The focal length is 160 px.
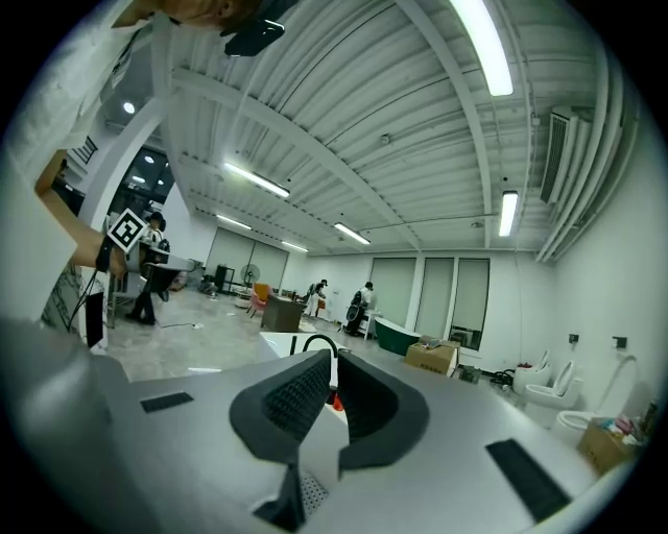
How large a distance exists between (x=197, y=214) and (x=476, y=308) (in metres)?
9.015

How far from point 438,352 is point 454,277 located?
2.177 meters

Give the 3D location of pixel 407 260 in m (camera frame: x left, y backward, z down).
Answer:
(-2.183, -4.468, -0.259)

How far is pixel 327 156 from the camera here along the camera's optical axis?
1.881m

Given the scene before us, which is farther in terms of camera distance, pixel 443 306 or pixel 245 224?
pixel 245 224

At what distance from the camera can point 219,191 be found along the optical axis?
129.78 inches

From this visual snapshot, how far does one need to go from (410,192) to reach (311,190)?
183.0cm

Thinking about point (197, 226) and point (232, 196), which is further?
point (197, 226)

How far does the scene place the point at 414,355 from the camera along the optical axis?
2.289 m

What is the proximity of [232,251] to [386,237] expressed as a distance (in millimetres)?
5504

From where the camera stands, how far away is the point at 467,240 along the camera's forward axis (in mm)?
3089

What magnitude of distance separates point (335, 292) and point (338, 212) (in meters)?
3.323

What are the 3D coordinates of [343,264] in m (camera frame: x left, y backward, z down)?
(-0.358, -6.127, -0.173)

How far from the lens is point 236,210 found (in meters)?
4.349

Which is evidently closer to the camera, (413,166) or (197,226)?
(413,166)

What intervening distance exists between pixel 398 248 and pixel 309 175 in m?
3.205

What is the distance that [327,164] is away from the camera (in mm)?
1923

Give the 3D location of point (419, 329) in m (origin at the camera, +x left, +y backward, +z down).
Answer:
(-2.240, -3.749, 1.604)

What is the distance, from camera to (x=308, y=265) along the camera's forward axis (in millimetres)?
7018

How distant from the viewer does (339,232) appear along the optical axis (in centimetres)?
458.0

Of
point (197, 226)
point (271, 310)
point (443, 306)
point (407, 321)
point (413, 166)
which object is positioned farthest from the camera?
point (197, 226)

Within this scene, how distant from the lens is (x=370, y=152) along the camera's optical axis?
177.5cm

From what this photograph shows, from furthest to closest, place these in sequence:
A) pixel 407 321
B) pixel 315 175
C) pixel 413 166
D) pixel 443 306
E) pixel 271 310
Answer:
pixel 407 321 → pixel 443 306 → pixel 271 310 → pixel 315 175 → pixel 413 166
